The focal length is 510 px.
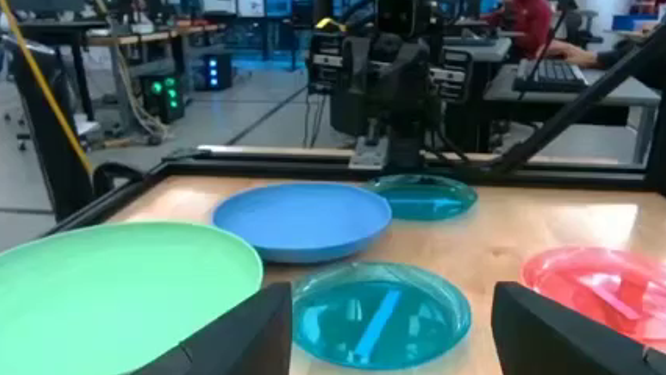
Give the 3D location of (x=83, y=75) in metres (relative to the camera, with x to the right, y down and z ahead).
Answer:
(-2.219, -0.989, 4.628)

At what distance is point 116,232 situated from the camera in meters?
0.507

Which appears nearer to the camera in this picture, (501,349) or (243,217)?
(501,349)

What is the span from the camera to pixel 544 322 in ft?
0.268

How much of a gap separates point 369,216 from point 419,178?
16.6cm

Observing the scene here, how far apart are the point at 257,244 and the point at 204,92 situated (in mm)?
5904

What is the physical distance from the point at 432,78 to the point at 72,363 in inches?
17.52

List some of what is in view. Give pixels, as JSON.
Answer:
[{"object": "seated person", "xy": [524, 0]}]

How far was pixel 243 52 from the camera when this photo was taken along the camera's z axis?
592.2cm

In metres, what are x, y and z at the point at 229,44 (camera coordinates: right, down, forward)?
(-1.169, -1.604, 5.864)

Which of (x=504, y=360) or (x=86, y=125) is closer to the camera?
(x=504, y=360)

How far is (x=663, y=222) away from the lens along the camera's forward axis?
23.39 inches

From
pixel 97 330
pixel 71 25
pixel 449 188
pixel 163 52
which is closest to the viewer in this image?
pixel 97 330

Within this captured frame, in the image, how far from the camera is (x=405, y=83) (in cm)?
56.3

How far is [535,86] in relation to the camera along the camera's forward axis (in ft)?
3.680

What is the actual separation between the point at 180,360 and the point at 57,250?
47.4 centimetres

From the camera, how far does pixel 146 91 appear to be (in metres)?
5.037

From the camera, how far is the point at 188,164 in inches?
31.49
